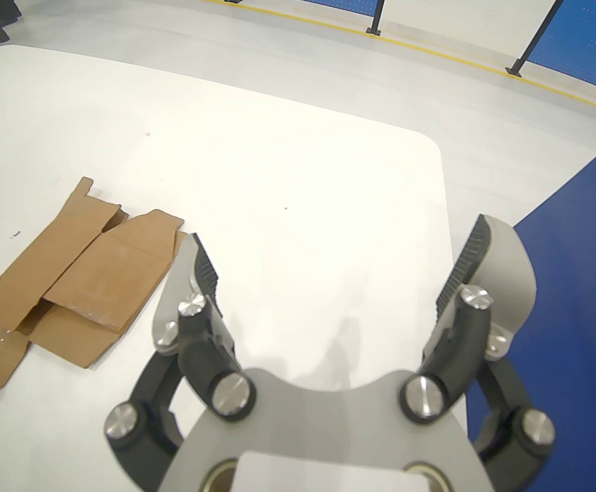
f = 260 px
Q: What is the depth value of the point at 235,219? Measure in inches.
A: Looks like 13.4 inches.
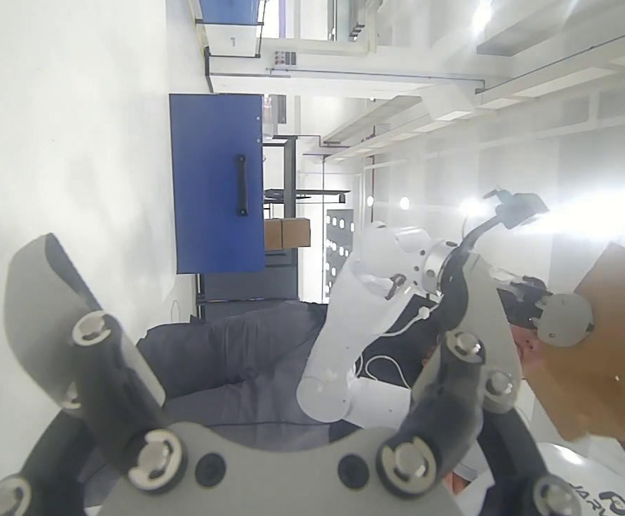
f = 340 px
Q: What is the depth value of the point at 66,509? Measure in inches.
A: Looks like 2.7 inches.
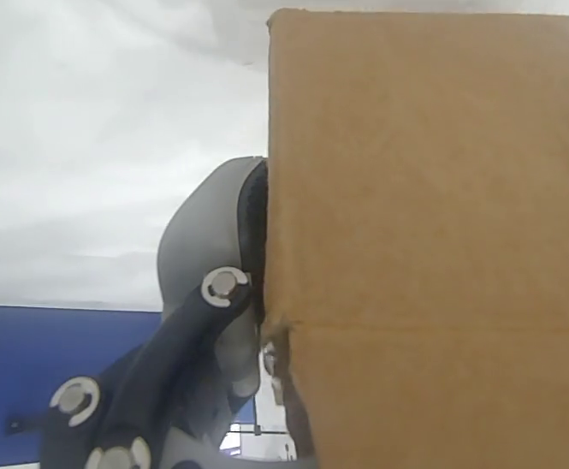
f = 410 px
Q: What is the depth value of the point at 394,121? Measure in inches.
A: Looks like 3.4 inches.
